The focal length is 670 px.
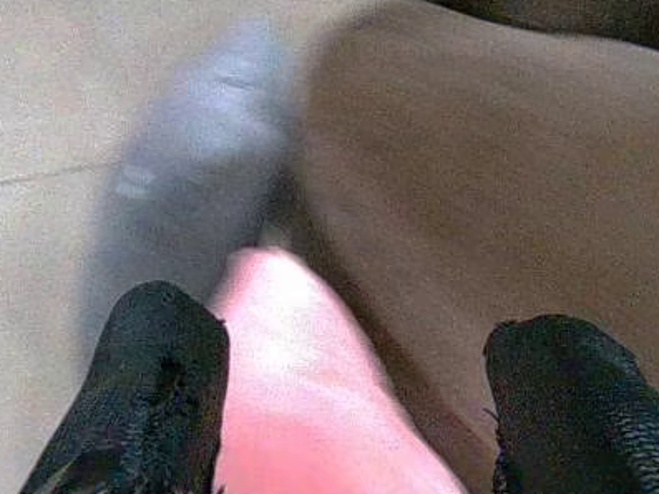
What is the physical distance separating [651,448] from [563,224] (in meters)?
0.389

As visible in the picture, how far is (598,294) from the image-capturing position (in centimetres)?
40.0

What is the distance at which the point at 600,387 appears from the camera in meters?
0.074

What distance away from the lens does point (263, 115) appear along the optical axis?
54.4 centimetres

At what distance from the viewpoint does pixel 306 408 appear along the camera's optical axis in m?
0.375

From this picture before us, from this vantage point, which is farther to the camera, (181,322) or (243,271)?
(243,271)

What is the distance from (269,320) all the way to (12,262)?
56.4 cm

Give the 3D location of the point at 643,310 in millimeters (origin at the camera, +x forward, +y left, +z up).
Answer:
(394, -183, -38)

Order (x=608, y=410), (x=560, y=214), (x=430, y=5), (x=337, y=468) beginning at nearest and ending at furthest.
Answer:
(x=608, y=410)
(x=337, y=468)
(x=560, y=214)
(x=430, y=5)

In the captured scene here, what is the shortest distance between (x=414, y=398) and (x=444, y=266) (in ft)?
0.276

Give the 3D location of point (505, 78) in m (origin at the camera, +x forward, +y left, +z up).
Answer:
(0.547, -0.141, 0.134)

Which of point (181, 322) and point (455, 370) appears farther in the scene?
point (455, 370)

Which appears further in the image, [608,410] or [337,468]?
[337,468]

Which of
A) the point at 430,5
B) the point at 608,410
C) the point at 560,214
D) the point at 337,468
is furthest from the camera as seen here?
the point at 430,5

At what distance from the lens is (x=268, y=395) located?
0.389 metres

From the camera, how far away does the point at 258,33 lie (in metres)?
0.637

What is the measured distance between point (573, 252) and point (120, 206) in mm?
342

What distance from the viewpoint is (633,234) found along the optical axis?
1.421 ft

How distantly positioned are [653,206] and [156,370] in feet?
1.481

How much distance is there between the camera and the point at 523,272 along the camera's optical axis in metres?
0.410

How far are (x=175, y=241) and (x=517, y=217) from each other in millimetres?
255

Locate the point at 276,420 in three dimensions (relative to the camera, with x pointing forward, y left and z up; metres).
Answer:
(0.380, 0.030, -0.100)

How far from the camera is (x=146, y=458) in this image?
2.36 inches
